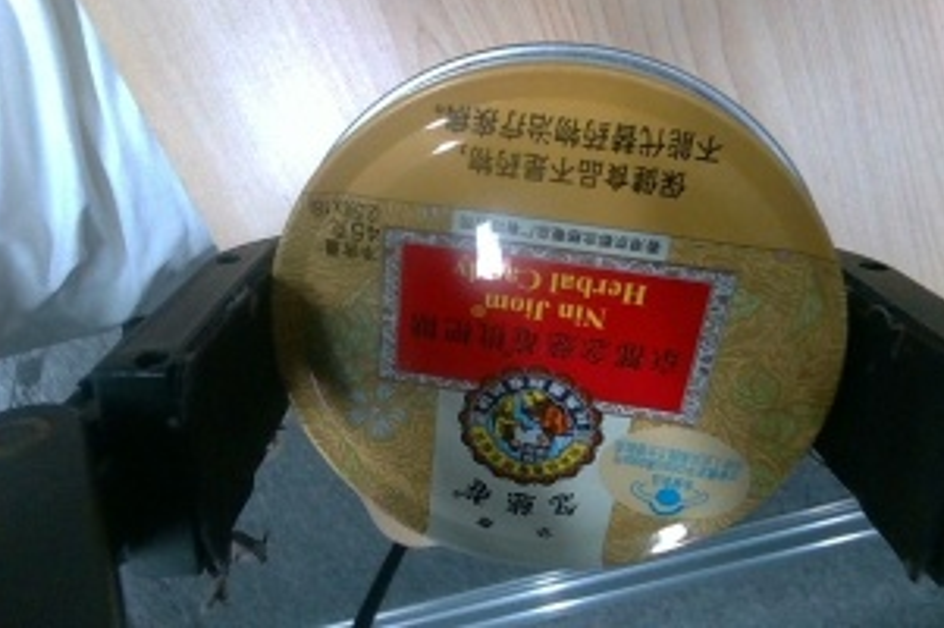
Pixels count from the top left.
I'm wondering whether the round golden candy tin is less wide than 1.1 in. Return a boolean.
False
